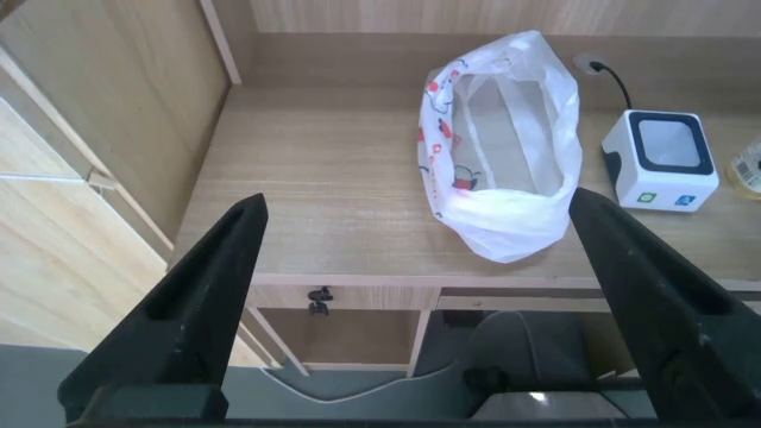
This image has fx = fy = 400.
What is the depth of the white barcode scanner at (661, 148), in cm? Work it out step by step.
Real size ≈ 11.9 cm
Opposite edges: (657, 210), (664, 112)
Apparent size = sqrt((664 - 657)^2 + (210 - 112)^2) = 98 px
Depth = focal length * real size / apparent size = 400 * 11.9 / 98 = 48.6 cm
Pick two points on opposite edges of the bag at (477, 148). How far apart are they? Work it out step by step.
Real size ≈ 19.0 cm
Opposite edges: (418, 151), (580, 144)
Apparent size = sqrt((580 - 418)^2 + (151 - 144)^2) = 162 px
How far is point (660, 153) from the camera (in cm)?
44.9
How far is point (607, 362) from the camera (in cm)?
96.0
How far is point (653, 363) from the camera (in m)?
0.089
